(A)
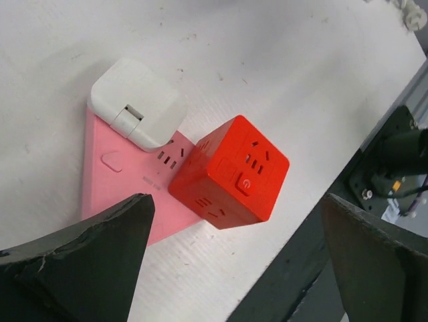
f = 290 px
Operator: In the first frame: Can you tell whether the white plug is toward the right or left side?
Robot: left
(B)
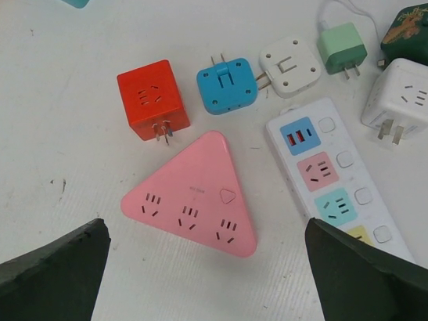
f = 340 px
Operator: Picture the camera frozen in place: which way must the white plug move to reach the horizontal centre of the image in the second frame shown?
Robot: left
